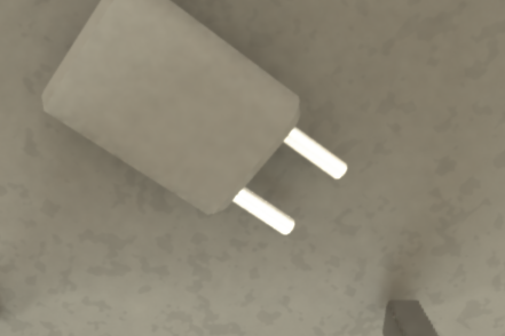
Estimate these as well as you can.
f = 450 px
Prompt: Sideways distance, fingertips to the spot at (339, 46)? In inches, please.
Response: Right: 1.4 inches

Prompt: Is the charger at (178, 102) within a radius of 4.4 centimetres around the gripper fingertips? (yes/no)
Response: No

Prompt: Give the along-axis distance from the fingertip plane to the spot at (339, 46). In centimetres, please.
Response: 0.6 centimetres

